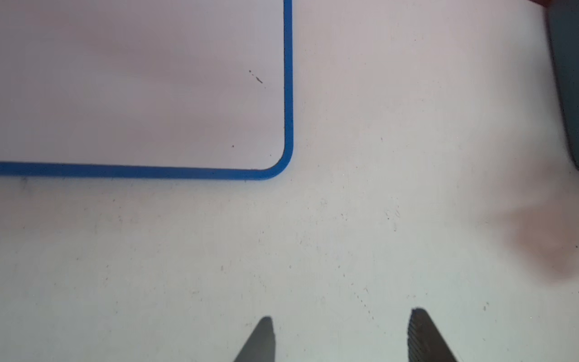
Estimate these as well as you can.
Operator: Is the spot at pixel (x=124, y=95) further away from the camera than the spot at pixel (x=303, y=78)? (Y/N)
Robot: N
Operator: I'd like the distance from the camera to the spot at pixel (x=427, y=263). Answer in a sentence.
Robot: From the viewpoint of this photo, the spot at pixel (x=427, y=263) is 22.4cm away.
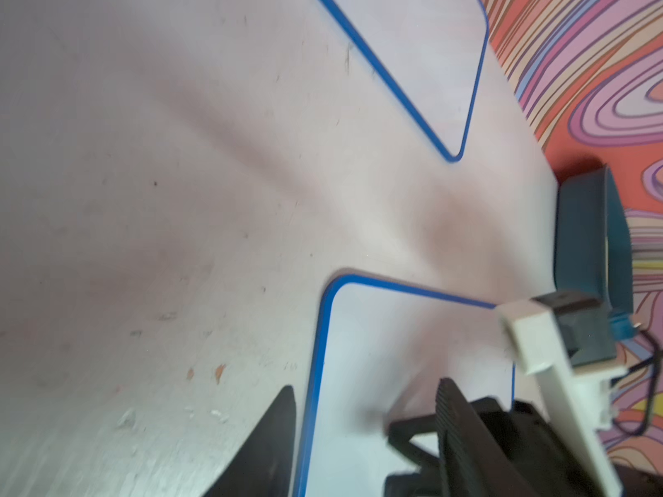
Operator: Is the spot at pixel (x=409, y=99) further away from the camera than the spot at pixel (x=494, y=225)? (Y/N)
Robot: N
Operator: I'd like the distance from the camera to the spot at pixel (x=380, y=278). Answer in a sentence.
Robot: From the viewpoint of this photo, the spot at pixel (x=380, y=278) is 20.3cm away.
